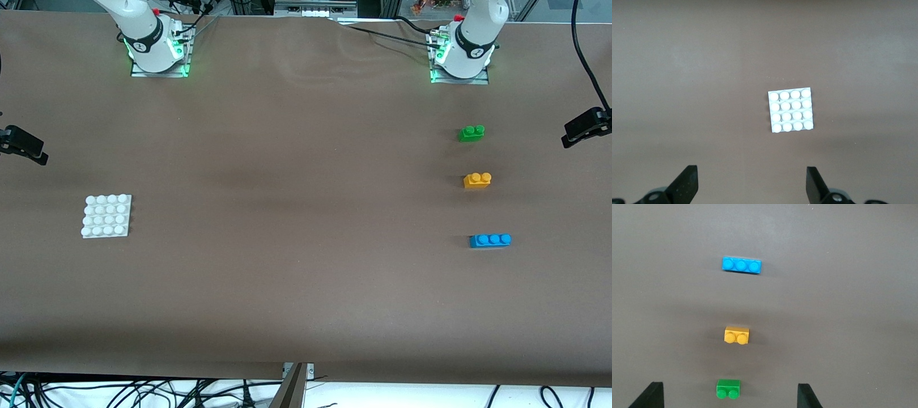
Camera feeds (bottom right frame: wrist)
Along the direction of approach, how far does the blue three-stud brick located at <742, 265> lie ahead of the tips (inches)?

Around 15.7 in forward.

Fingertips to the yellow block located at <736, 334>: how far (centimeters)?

The yellow block located at <736, 334> is 42.9 cm away.

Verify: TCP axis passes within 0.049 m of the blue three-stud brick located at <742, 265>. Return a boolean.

False

